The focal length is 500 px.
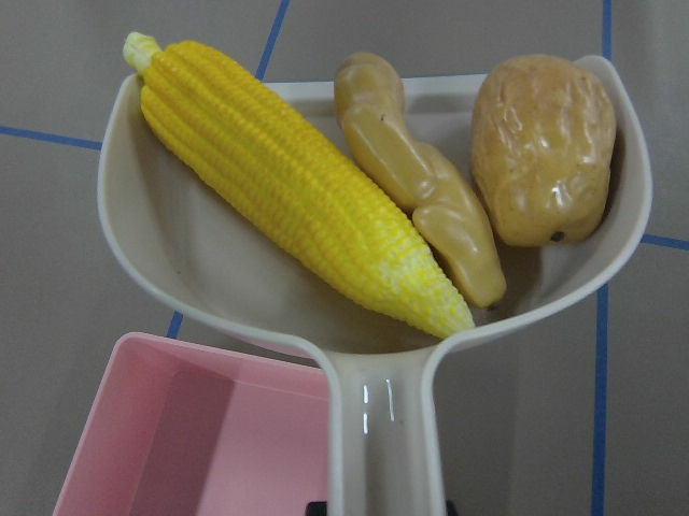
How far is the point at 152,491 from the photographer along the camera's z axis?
1.419 feet

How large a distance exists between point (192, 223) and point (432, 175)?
0.314 feet

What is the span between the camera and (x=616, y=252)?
0.159 meters

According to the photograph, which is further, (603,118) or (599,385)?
(599,385)

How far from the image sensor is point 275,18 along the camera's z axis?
63.8 centimetres

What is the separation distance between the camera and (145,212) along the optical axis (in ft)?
0.614

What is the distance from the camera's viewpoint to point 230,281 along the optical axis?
194 mm

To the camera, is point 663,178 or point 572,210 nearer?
point 572,210

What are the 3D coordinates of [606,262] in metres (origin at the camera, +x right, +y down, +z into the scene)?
(0.083, 0.001, 0.159)

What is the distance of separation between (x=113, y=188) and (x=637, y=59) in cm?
63.8

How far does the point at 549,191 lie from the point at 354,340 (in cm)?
8.5

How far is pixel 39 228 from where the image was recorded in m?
0.538

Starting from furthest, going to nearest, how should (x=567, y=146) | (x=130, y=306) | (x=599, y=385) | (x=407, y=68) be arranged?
(x=407, y=68) → (x=130, y=306) → (x=599, y=385) → (x=567, y=146)

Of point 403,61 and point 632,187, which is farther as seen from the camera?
point 403,61

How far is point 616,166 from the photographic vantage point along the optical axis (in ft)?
0.592

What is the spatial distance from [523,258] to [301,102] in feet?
0.355

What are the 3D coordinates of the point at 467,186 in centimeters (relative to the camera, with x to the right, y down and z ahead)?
(4.4, -2.7, 18.1)

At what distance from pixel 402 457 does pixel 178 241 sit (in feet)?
0.386

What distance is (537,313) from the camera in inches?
5.83

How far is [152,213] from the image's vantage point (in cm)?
19.1

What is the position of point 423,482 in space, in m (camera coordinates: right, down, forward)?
(0.020, 0.056, 0.127)

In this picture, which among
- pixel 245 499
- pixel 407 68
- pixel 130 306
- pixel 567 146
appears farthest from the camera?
pixel 407 68

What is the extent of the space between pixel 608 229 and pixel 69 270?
513mm
